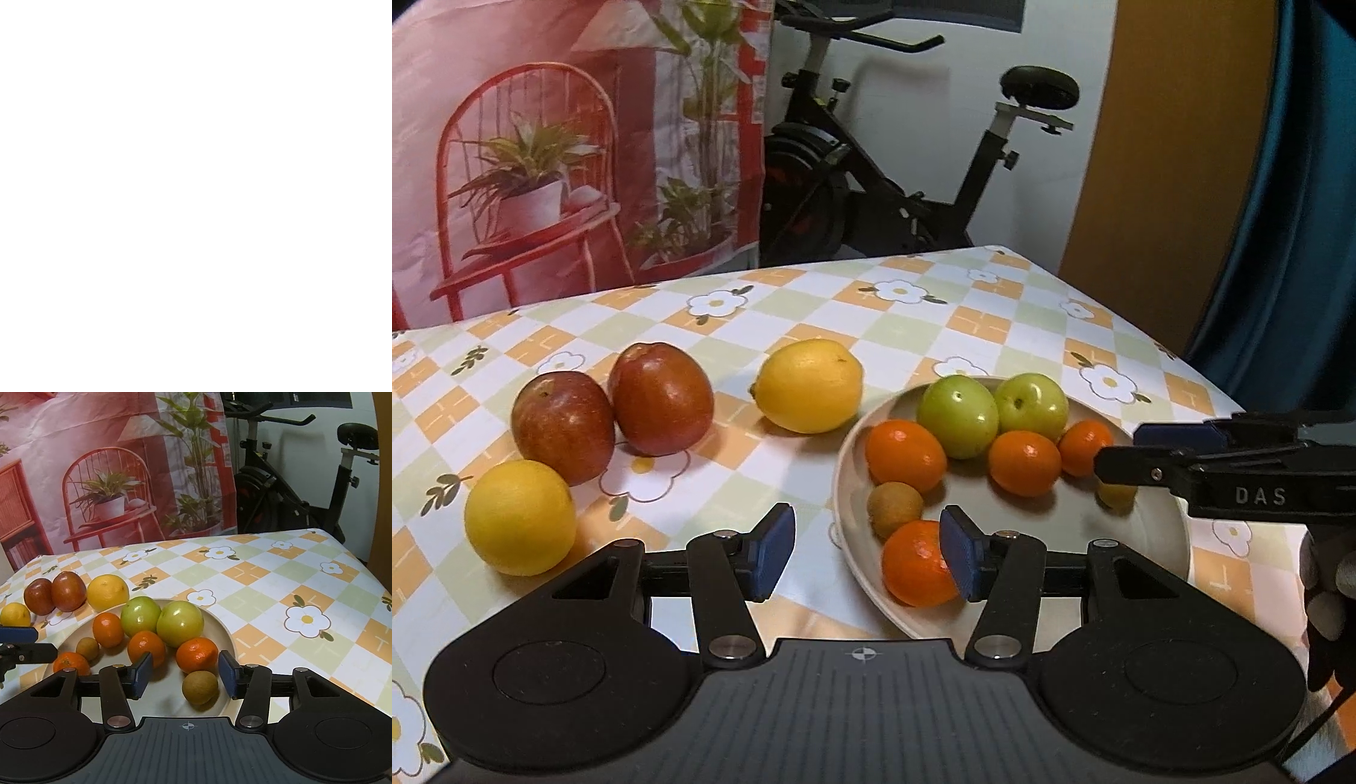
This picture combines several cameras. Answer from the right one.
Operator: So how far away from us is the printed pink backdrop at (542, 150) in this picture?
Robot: approx. 22 inches
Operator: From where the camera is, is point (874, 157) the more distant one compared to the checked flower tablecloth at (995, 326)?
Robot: yes
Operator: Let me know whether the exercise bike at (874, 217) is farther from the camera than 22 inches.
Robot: yes
